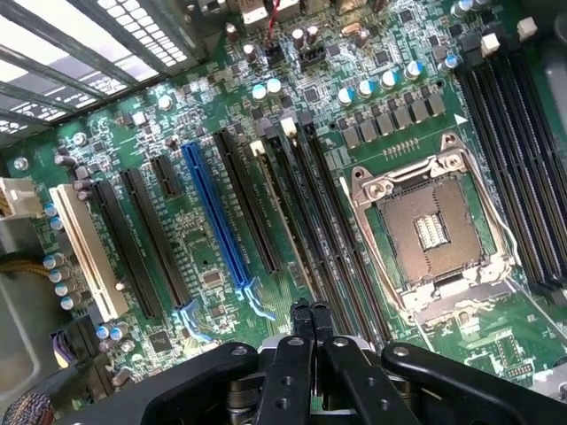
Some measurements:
The Euclidean distance from the mobo at <203, 240> to the CPU socket at <433, 230> measures 140mm.
From where the picture was taken, the CPU socket at <433, 230> is about 207mm away.
The mobo at <203, 240> appears at a camera distance of 216mm.
The distance from point <51, 299> to point <286, 388> is 201mm.
Of point <198, 66> and point <286, 388>, the lower depth value goes to point <286, 388>.
